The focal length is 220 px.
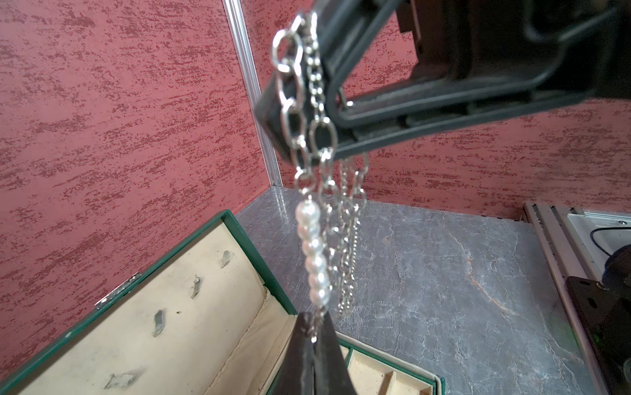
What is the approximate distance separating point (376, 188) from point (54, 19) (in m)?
0.734

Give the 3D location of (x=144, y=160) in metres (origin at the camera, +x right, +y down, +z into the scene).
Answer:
(-0.373, -0.073, 0.489)

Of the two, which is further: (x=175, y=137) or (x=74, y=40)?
(x=175, y=137)

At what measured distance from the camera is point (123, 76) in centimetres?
44.2

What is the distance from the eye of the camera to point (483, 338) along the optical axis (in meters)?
0.300

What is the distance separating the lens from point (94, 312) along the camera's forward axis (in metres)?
0.164

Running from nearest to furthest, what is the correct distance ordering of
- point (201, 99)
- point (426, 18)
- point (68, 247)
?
1. point (426, 18)
2. point (68, 247)
3. point (201, 99)

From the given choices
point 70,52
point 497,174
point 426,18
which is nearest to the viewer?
point 426,18

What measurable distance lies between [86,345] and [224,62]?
66.3cm

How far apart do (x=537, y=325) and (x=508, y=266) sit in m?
0.103

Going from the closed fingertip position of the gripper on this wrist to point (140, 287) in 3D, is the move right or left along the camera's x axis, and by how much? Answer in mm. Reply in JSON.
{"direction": "left", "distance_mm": 153}

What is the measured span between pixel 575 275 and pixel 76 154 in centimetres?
86.6

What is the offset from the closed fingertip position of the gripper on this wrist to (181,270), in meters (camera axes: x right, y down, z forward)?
(-0.134, 0.020, 0.131)

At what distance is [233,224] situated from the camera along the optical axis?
0.878 feet

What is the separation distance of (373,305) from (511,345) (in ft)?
0.581

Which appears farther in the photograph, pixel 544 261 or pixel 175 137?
pixel 175 137

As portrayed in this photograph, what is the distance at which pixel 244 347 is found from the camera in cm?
25.1

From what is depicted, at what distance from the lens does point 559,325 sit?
0.980 feet

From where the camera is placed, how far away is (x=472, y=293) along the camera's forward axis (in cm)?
35.5

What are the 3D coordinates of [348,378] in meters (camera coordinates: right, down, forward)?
(0.010, 0.047, 0.061)

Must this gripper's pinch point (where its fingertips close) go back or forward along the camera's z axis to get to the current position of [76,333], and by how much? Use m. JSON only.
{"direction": "forward", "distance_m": 0.061}

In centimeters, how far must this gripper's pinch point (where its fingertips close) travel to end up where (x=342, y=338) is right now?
21.1

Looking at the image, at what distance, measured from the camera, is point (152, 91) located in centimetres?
48.8

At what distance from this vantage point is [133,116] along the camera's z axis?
46.3 centimetres

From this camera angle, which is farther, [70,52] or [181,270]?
[70,52]

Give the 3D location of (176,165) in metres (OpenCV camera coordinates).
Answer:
(-0.339, -0.071, 0.552)

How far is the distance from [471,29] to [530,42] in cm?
1.6
